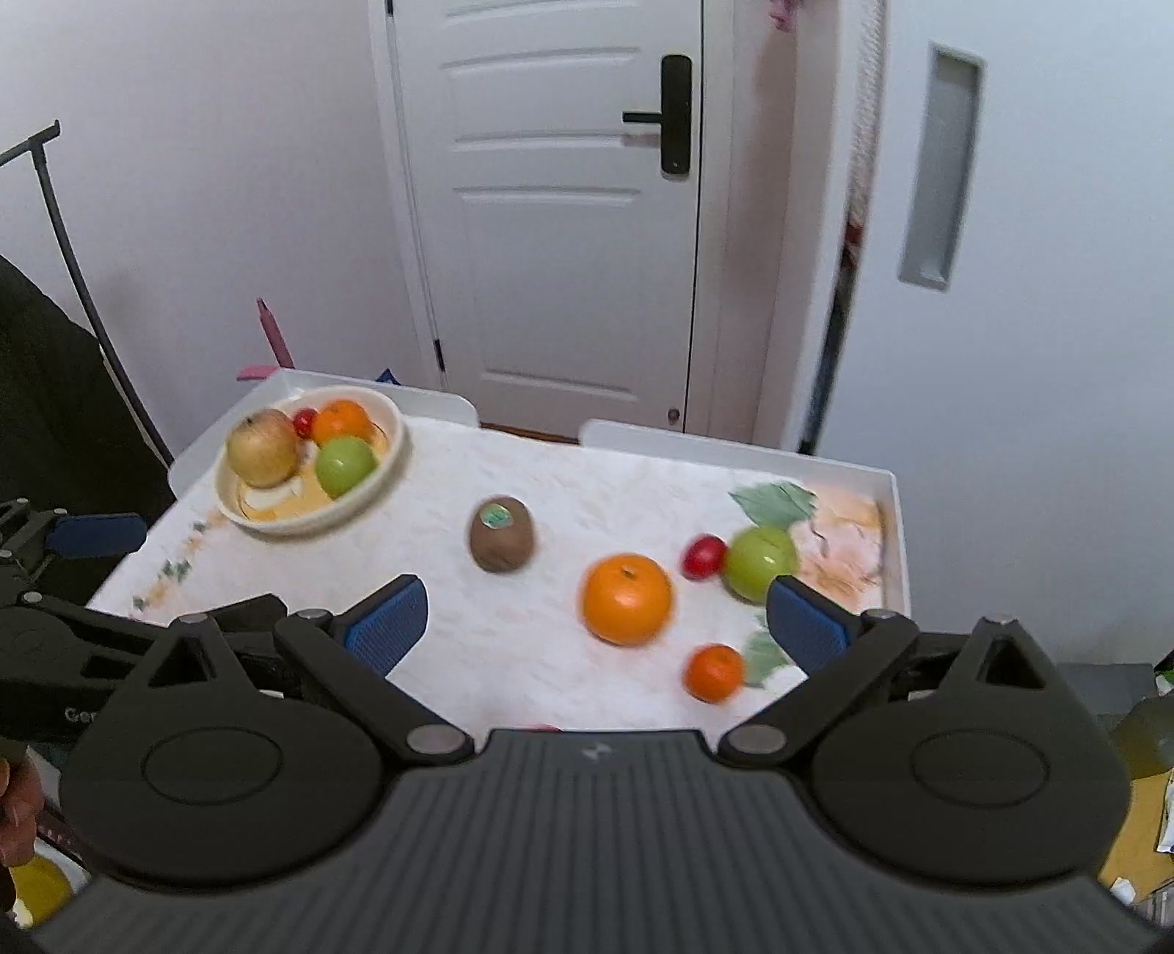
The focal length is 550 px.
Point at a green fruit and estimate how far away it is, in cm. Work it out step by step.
Location: (760, 555)
Endpoints: (730, 589), (787, 532)
Size in pixels = √((787 - 730)² + (589 - 532)²) = 81 px
True size ≈ 5.4 cm
Distance = focal length × true size / size in pixels = 550 × 5.4 / 81 = 36.7 cm
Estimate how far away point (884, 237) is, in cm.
36.2
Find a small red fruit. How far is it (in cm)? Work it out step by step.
Location: (703, 558)
Endpoints: (697, 580), (709, 535)
Size in pixels = √((709 - 697)² + (580 - 535)²) = 47 px
True size ≈ 3.3 cm
Distance = focal length × true size / size in pixels = 550 × 3.3 / 47 = 38.6 cm
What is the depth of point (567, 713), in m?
0.306
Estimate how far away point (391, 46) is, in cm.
103.0
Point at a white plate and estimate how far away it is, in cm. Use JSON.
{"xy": [381, 409], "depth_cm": 51.2}
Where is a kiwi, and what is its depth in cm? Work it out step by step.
Location: (499, 528)
Endpoints: (501, 496), (501, 572)
Size in pixels = 572 - 496 = 76 px
True size ≈ 5.6 cm
Distance = focal length × true size / size in pixels = 550 × 5.6 / 76 = 40.5 cm
